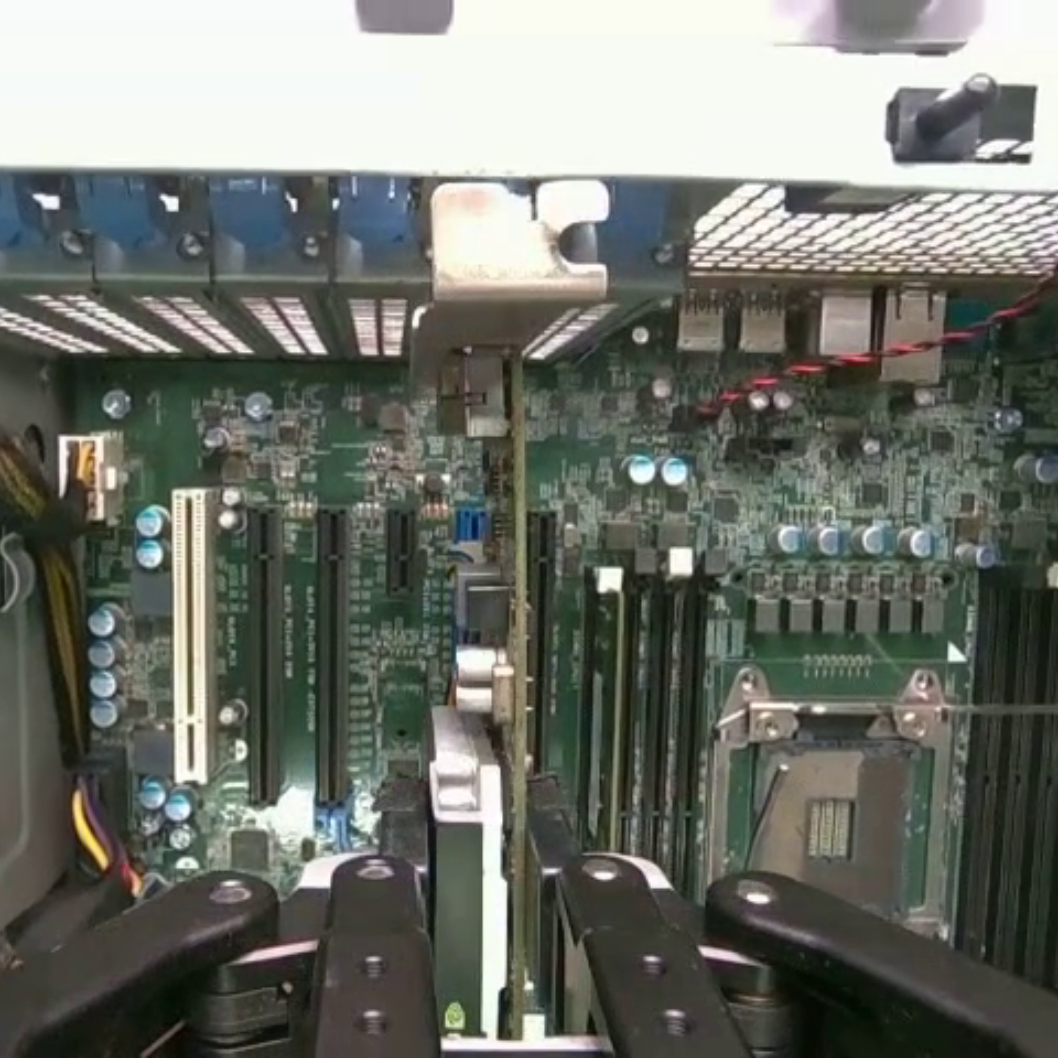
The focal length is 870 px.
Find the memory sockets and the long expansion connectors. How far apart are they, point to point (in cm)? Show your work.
Memory sockets: pixel (664, 706), depth ~ 26.6 cm
Long expansion connectors: pixel (329, 640), depth ~ 26.1 cm
Difference across the image ~ 10.4 cm
Depth difference = 26.6 - 26.1 = 0.5 cm
Total distance = sqrt(difference across the image**2 + depth difference**2) = sqrt(10.4**2 + 0.5**2) = 10.4 cm
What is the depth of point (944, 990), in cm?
8.1
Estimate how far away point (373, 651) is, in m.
0.264
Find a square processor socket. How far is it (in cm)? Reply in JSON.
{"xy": [829, 805], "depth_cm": 27.2}
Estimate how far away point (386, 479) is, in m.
0.261
